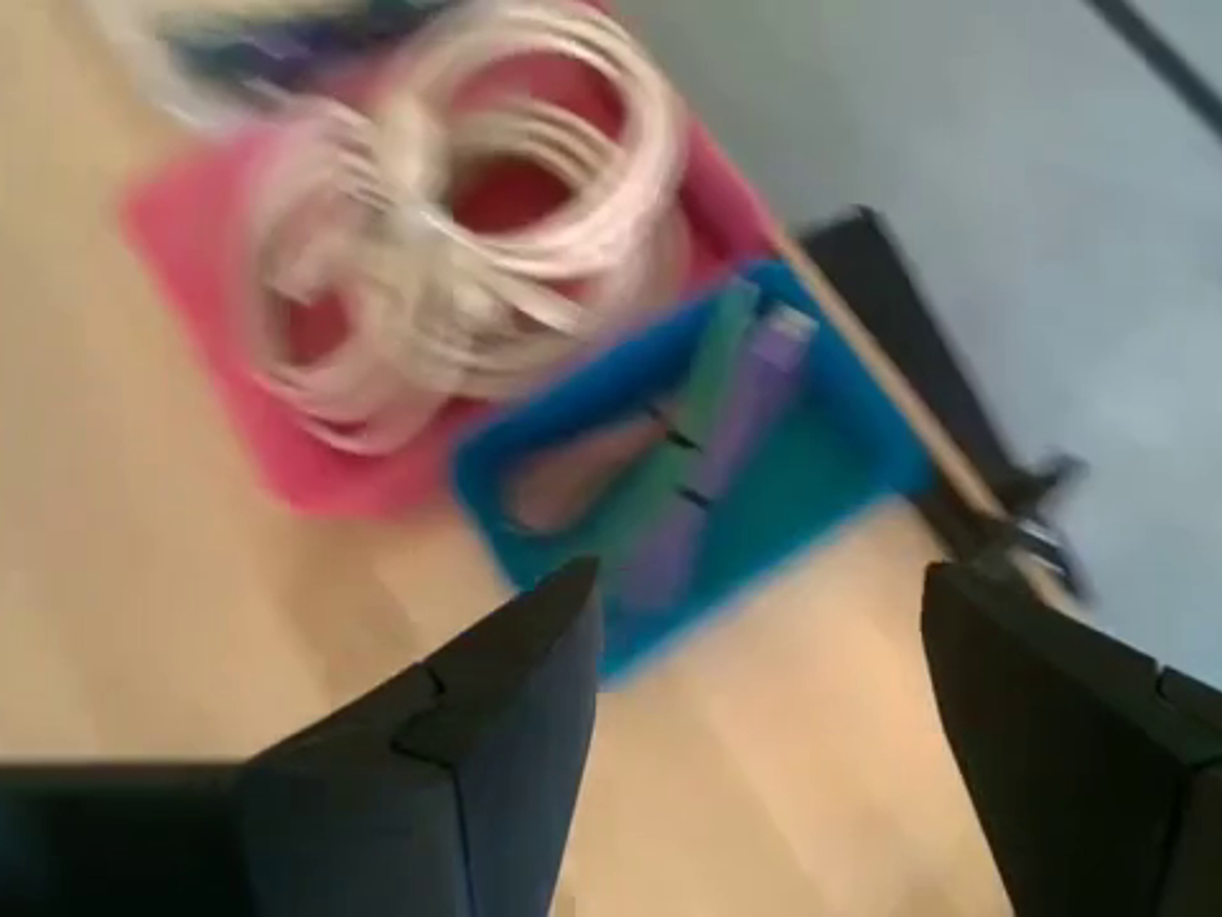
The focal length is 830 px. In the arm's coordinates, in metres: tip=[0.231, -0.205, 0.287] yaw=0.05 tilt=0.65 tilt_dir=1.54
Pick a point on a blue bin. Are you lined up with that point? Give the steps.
Blue bin: at (841, 457)
Where the gripper would land if lowered vertically: (679, 672)
Error right in the picture ≈ 0.084 m
Error up in the picture ≈ 0.108 m
Picture right, in the arm's axes = (cos(yaw), sin(yaw)) = (cos(0.05), sin(0.05)) = (0.999, 0.050)
Picture up, in the arm's axes = (-sin(yaw), cos(yaw)) = (-0.050, 0.999)
Move = error right * picture right + error up * picture up = 0.084 * (0.999, 0.050) + 0.108 * (-0.050, 0.999) = (0.079, 0.112) m
Target = tip + move = (0.231, -0.205) + (0.079, 0.112) = (0.310, -0.093) m
Distance to move = sqrt(0.079^2 + 0.112^2) = 0.137 m
Lined up (within 0.02 m)? 0.137 >= 0.02, so no
